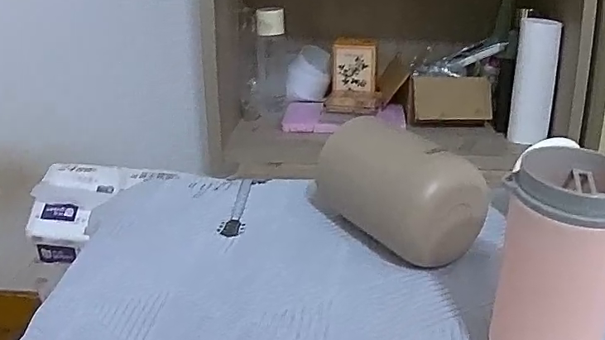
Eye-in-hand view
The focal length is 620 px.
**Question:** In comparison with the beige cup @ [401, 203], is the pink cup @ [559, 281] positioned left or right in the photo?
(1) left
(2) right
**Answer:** 2

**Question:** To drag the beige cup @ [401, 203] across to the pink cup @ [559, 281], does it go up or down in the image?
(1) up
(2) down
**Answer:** 2

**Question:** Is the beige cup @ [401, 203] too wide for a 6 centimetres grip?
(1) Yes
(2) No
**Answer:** 1

